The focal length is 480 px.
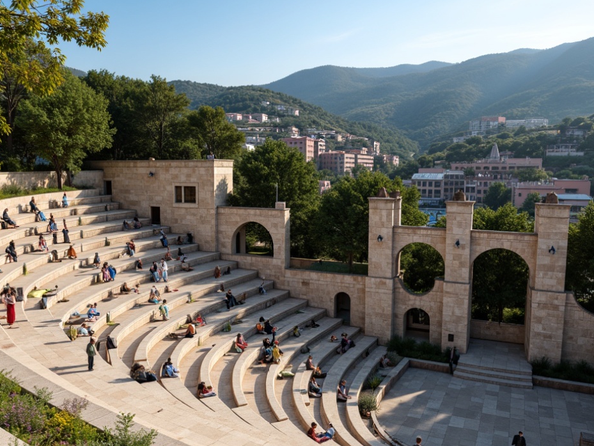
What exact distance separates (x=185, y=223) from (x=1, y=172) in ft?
42.3

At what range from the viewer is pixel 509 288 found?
27885 millimetres

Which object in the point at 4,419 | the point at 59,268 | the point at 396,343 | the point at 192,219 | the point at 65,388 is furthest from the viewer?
the point at 192,219

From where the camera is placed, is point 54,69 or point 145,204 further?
point 145,204

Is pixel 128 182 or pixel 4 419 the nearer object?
pixel 4 419

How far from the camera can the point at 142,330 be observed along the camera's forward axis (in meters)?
20.3

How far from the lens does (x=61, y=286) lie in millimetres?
21108

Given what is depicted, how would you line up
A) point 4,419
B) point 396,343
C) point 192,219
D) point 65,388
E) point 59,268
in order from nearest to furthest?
1. point 4,419
2. point 65,388
3. point 59,268
4. point 396,343
5. point 192,219

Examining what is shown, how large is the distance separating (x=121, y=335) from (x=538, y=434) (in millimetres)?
16809

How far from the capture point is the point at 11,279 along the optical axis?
2012cm

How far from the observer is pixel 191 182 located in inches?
1292

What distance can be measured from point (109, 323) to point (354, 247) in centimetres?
1565

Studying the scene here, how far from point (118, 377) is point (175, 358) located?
4.53 meters

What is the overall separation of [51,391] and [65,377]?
4789 mm

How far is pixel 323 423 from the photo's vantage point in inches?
701

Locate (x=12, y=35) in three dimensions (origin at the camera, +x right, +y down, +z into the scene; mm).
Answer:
(-5467, -3597, 8891)

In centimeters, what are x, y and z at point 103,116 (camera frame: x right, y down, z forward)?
(-1475, -814, 3565)

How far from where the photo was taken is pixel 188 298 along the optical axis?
24.4 meters

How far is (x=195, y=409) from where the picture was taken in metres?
13.8

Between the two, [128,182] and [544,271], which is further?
[128,182]

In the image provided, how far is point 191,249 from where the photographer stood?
31587 millimetres

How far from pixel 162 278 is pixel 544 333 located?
19823 mm

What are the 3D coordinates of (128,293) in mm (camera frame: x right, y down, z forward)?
(-8311, 3476, 23001)
